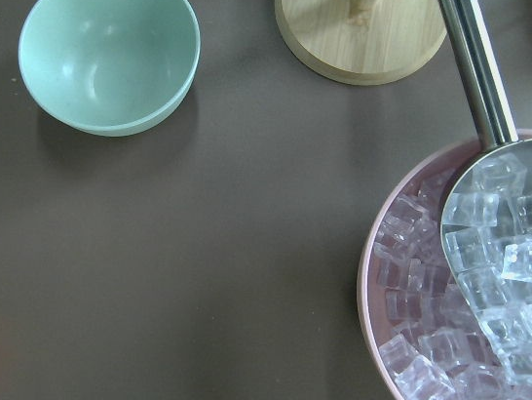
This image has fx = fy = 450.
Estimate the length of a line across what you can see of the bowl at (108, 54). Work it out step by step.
True span ≈ 13.2 cm
Opposite edges: (19, 60), (197, 60)
Span in pixels = 197 − 19 = 178 px
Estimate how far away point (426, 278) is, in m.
0.309
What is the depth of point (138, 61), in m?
0.383
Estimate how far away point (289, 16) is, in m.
0.384
